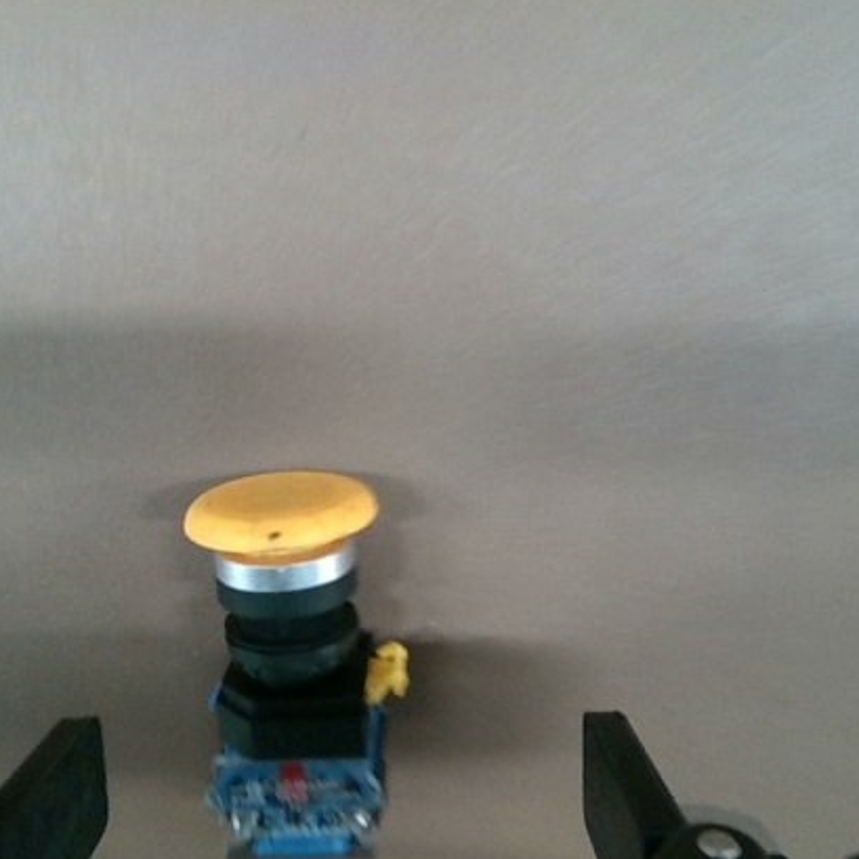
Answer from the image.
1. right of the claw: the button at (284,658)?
no
